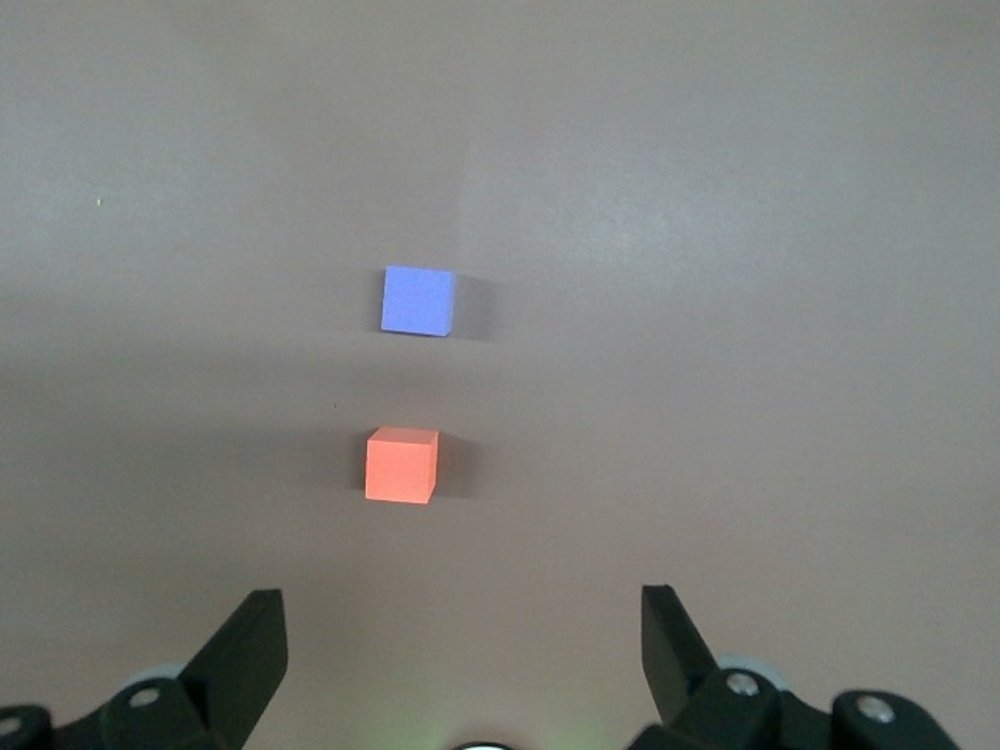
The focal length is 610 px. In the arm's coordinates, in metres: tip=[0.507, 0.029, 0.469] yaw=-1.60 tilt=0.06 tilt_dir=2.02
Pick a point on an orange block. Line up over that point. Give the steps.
Orange block: at (400, 467)
Going straight down, the gripper lands at: (511, 370)
Error right in the image ≈ -0.107 m
Error up in the image ≈ -0.087 m
Image right, in the arm's axes = (cos(yaw), sin(yaw)) = (cos(-1.60), sin(-1.60)) = (-0.029, -1.000)
Image up, in the arm's axes = (-sin(yaw), cos(yaw)) = (1.000, -0.029)
Move = error right * image right + error up * image up = -0.107 * (-0.029, -1.000) + (-0.087) * (1.000, -0.029) = (-0.084, 0.110) m
Target = tip + move = (0.507, 0.029) + (-0.084, 0.110) = (0.423, 0.139) m
Length of the move = sqrt((-0.084)^2 + 0.110^2) = 0.138 m
Already lined up (within 0.02 m)? 0.138 >= 0.02, so no
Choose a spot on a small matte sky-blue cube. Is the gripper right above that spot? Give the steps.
Small matte sky-blue cube: at (417, 303)
Going straight down, the gripper lands at: (511, 370)
Error right in the image ≈ -0.085 m
Error up in the image ≈ 0.072 m
Image right, in the arm's axes = (cos(yaw), sin(yaw)) = (cos(-1.60), sin(-1.60)) = (-0.029, -1.000)
Image up, in the arm's axes = (-sin(yaw), cos(yaw)) = (1.000, -0.029)
Move = error right * image right + error up * image up = -0.085 * (-0.029, -1.000) + 0.072 * (1.000, -0.029) = (0.074, 0.083) m
Target = tip + move = (0.507, 0.029) + (0.074, 0.083) = (0.581, 0.112) m
Length of the move = sqrt(0.074^2 + 0.083^2) = 0.111 m
Lined up (within 0.02 m)? 0.111 >= 0.02, so no
